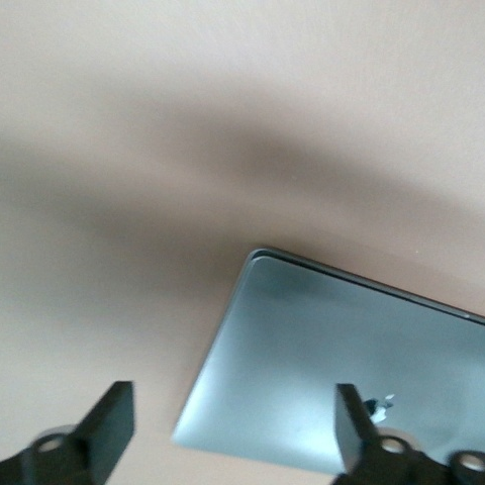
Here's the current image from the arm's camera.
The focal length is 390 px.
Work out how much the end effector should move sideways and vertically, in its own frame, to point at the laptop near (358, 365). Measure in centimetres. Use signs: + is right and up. [9.1, -4.8]
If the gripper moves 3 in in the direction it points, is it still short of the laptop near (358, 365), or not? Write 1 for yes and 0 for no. 1
